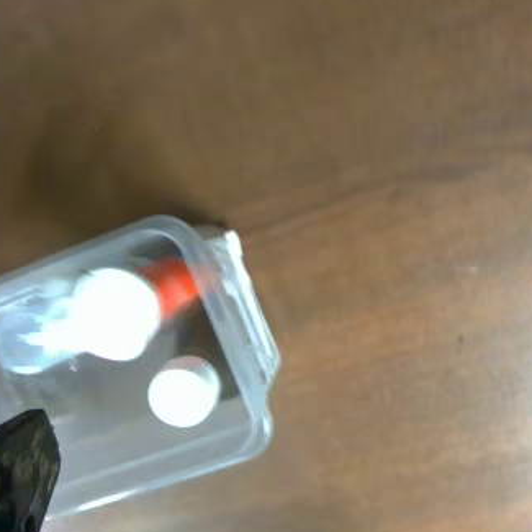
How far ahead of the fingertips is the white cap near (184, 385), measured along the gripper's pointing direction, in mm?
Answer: 131 mm
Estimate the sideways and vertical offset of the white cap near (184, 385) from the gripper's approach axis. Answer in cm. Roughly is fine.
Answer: 6 cm left / 10 cm down
